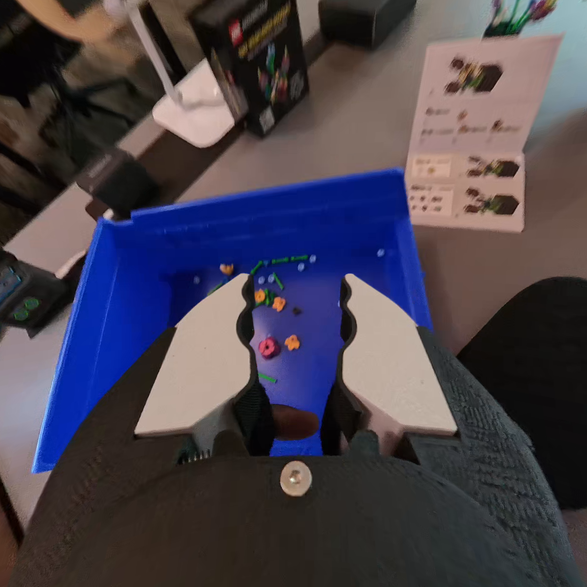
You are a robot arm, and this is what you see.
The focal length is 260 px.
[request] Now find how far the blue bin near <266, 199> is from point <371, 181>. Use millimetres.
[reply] 89 millimetres
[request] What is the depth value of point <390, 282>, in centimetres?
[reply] 27.2 centimetres
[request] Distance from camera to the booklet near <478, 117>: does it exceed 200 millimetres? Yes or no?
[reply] yes
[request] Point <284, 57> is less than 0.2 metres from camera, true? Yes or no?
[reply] no
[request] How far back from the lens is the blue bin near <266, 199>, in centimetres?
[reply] 23.2 centimetres
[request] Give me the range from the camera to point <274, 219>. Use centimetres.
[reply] 25.4 centimetres
